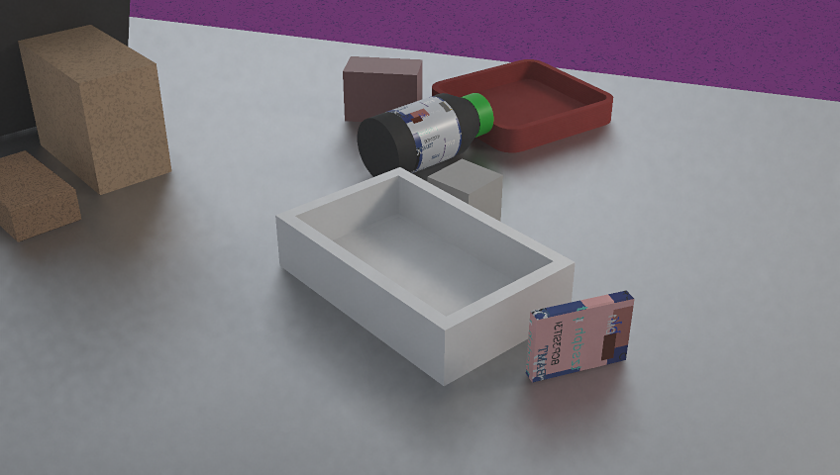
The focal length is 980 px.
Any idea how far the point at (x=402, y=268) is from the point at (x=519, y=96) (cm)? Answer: 27.0
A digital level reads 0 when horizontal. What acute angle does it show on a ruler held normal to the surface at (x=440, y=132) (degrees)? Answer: 25
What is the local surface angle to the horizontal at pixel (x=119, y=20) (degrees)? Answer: 68
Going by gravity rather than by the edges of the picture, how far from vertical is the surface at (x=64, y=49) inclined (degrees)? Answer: 90
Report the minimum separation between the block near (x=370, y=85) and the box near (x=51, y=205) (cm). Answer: 21.4
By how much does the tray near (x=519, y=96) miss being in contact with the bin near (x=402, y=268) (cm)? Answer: 11.4
